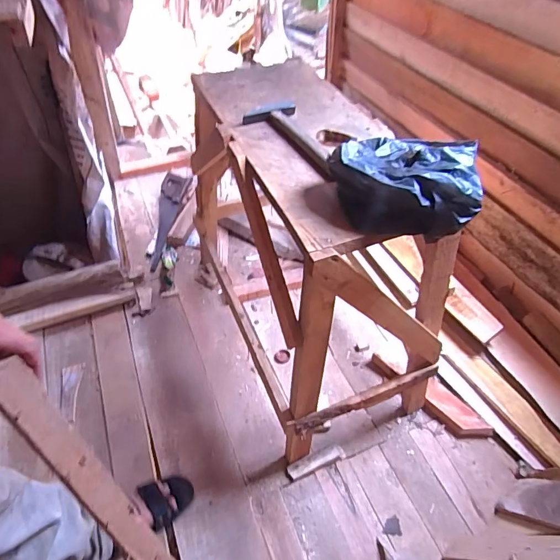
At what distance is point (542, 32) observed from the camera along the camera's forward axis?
92.2cm

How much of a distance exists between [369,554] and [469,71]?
1.180 meters

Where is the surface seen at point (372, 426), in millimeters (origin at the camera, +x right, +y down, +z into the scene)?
(233, 370, 1069)

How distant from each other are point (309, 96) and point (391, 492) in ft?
2.981

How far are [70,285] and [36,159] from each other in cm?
62.6

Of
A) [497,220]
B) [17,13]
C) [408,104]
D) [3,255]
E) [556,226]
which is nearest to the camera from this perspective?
[17,13]

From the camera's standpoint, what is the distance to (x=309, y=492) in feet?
3.160

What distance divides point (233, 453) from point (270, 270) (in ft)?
1.739

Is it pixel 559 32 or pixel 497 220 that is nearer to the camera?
pixel 559 32

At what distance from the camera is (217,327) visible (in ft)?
4.153

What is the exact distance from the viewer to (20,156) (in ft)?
5.226

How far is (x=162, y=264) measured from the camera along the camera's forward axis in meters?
1.442

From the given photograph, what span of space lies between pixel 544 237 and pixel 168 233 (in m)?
1.157

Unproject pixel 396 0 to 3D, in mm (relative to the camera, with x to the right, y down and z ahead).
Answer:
(362, -864, 1312)

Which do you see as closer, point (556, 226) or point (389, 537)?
point (389, 537)

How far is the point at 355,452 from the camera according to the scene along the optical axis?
1031mm

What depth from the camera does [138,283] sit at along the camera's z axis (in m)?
1.383

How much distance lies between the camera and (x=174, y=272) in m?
1.401

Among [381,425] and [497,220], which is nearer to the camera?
[381,425]

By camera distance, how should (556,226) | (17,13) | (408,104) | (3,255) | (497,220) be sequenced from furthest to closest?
(3,255), (408,104), (497,220), (556,226), (17,13)

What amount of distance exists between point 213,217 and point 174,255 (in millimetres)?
288

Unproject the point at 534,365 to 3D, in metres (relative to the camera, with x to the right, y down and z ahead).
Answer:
(0.674, 0.226, 1.122)

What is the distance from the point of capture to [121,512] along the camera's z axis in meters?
0.503
